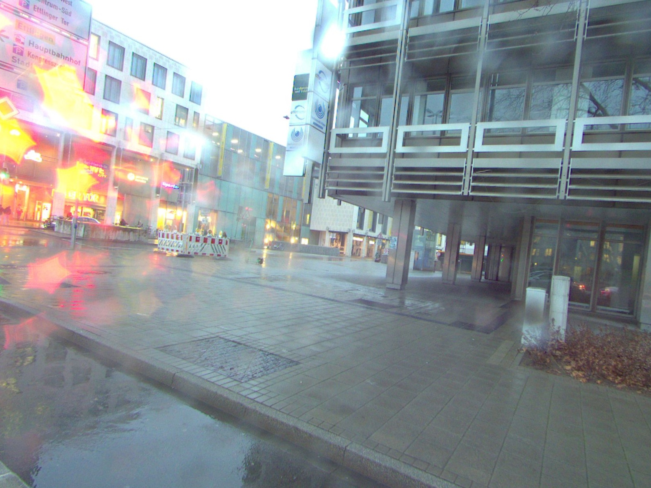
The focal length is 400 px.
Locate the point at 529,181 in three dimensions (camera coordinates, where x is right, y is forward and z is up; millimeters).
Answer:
(6035, 11598, 1770)

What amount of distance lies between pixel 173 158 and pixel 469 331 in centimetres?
5054

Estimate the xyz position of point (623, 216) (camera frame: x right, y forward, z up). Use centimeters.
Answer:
(894, 1154, 80)

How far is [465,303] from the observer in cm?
1218

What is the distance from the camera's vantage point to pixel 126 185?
50834mm

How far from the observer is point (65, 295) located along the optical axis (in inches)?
295

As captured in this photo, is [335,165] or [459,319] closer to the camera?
[459,319]

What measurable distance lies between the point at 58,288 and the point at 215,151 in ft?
182

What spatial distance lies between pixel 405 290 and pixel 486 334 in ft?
21.4

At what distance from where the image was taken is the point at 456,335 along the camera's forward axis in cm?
738

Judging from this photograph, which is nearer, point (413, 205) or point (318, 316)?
point (318, 316)

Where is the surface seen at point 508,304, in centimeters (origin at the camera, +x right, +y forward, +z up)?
(601, 1275, -191)

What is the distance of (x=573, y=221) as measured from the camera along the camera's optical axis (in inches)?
537

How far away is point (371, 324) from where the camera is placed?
7.38 metres

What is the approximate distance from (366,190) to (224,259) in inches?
403

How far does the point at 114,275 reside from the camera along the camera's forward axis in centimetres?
1076

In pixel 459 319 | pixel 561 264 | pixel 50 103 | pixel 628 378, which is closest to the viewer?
pixel 628 378

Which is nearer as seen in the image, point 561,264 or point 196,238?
point 561,264

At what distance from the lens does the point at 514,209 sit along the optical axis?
13.0m

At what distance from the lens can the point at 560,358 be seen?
20.6 feet

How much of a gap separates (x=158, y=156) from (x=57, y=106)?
42.5 meters

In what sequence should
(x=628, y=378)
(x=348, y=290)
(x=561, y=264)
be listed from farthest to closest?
(x=561, y=264) → (x=348, y=290) → (x=628, y=378)

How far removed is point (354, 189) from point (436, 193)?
9.20 ft
